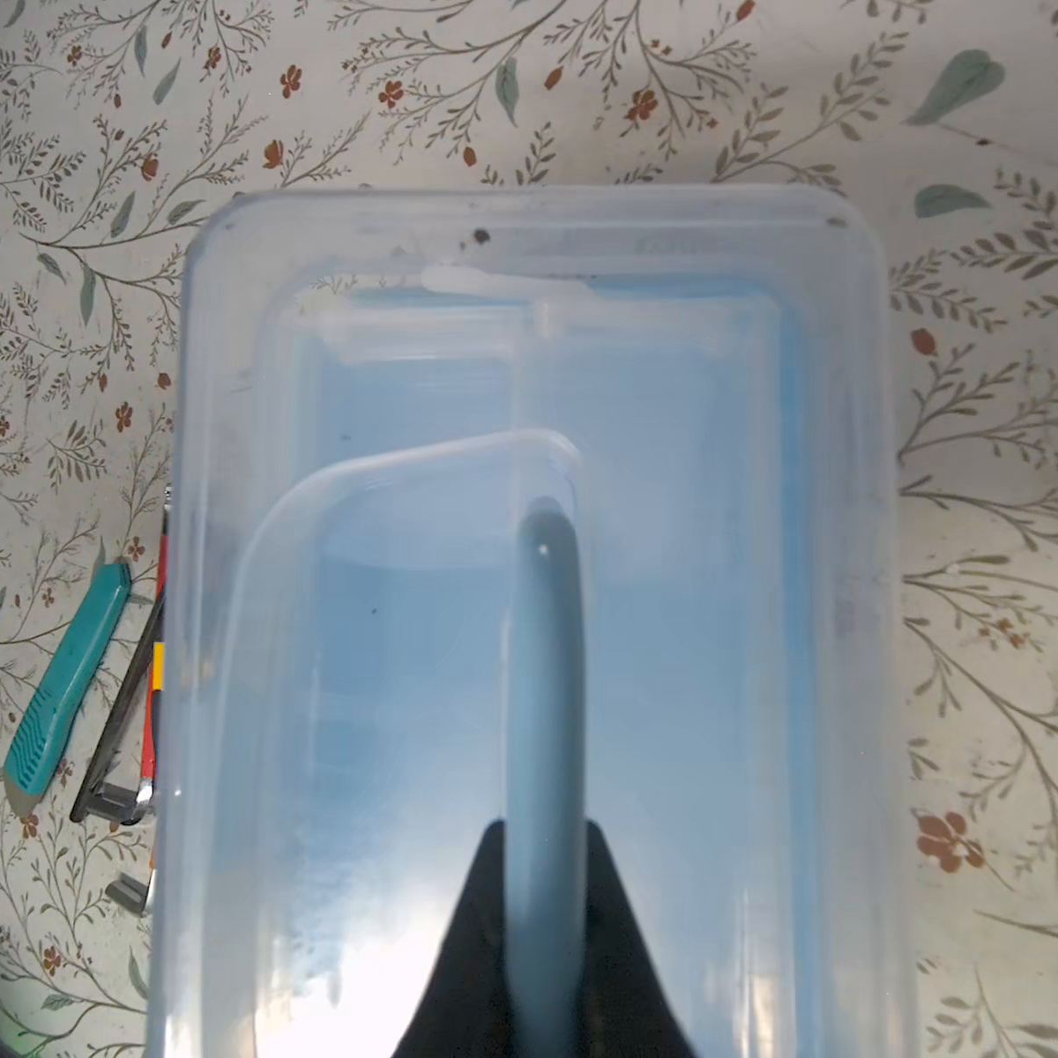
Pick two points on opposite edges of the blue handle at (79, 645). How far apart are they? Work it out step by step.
True size ≈ 14.5 cm
Edges: (18, 791), (115, 562)
Apparent size = √((115 − 18)² + (791 − 562)²) = 249 px
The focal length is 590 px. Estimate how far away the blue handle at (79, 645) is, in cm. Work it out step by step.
Distance = focal length × true size ÷ apparent size = 590 × 14.5 ÷ 249 = 34.4 cm
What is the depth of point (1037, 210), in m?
0.20
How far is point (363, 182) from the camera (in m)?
0.31
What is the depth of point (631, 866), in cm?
17.8
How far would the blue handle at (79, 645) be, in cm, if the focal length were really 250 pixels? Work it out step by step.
Distance = focal length × true size ÷ apparent size = 250 × 14.5 ÷ 249 = 14.6 cm
